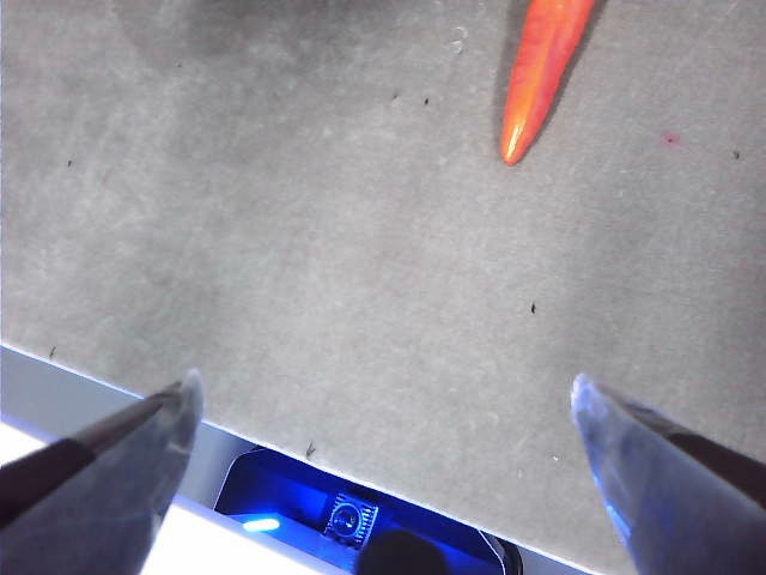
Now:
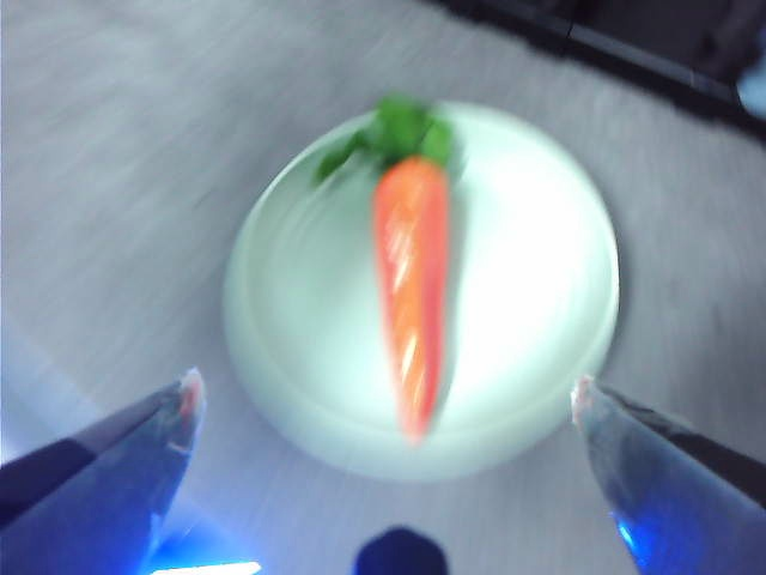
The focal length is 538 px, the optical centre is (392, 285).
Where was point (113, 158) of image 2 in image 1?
out of view
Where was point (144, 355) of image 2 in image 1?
[58, 284]
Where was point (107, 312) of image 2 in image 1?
[23, 267]
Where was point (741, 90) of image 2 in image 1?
out of view
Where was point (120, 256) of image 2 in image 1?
[21, 228]
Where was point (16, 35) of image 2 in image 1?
out of view
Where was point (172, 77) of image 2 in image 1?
[21, 93]
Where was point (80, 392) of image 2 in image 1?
[22, 326]
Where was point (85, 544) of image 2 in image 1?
on the gripper
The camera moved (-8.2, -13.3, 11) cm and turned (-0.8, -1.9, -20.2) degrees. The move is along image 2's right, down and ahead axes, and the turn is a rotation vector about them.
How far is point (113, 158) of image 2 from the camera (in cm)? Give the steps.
In image 1: out of view, so can't triangulate
Depth by eye ≈ 36.0 cm
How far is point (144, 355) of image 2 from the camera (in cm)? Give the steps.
In image 1: (58, 284)
Lens distortion: small
Corrected for the turn = (58, 284) rotated by (0.8, 1.9, 20.2) degrees = (103, 167)
Disparity in y = 167 − 355 = -188 px
Pixels from centre = 167 − 285 = -118 px
Depth = (focal length × move down − pixels from centre × move ahead) / disparity = (538 × (-13.3) − (-118) × 11) / (-188) = (-7155.4 − (-1298)) / (-188) = -5857.4 / (-188) = 31.2 cm
